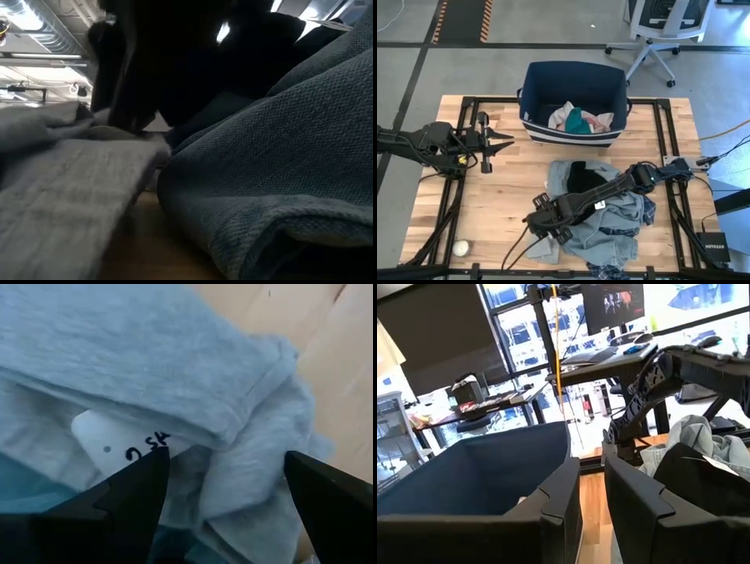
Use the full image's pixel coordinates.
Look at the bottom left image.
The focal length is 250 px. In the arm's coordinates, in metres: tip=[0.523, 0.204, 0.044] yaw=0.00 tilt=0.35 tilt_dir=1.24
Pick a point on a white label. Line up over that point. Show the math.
White label: pixel (122, 446)
Spot straight below the gripper: (226, 467)
Offset right in the image ~ -0.043 m
Offset up in the image ~ 0.010 m
Image right, in the arm's axes = (cos(yaw), sin(yaw)) = (cos(0.00), sin(0.00)) = (1.000, 0.000)
Image up, in the arm's axes = (-sin(yaw), cos(yaw)) = (0.000, 1.000)
Move = offset right * image right + offset up * image up = -0.043 * (1.000, 0.000) + 0.010 * (0.000, 1.000) = (-0.043, 0.010) m
New position = tip + move = (0.523, 0.204) + (-0.043, 0.010) = (0.480, 0.214) m
Distance to move = sqrt((-0.043)**2 + 0.010**2) = 0.044 m
Already lined up (within 0.02 m)? 0.044 >= 0.02, so no
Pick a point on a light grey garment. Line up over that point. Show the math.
Light grey garment: pixel (148, 354)
Spot straight below the gripper: (226, 467)
Offset right in the image ~ -0.032 m
Offset up in the image ~ 0.045 m
Image right, in the arm's axes = (cos(yaw), sin(yaw)) = (cos(0.00), sin(0.00)) = (1.000, 0.000)
Image up, in the arm's axes = (-sin(yaw), cos(yaw)) = (0.000, 1.000)
Move = offset right * image right + offset up * image up = -0.032 * (1.000, 0.000) + 0.045 * (0.000, 1.000) = (-0.032, 0.045) m
New position = tip + move = (0.523, 0.204) + (-0.032, 0.045) = (0.491, 0.249) m
Distance to move = sqrt((-0.032)**2 + 0.045**2) = 0.055 m
Already lined up (within 0.02 m)? 0.055 >= 0.02, so no
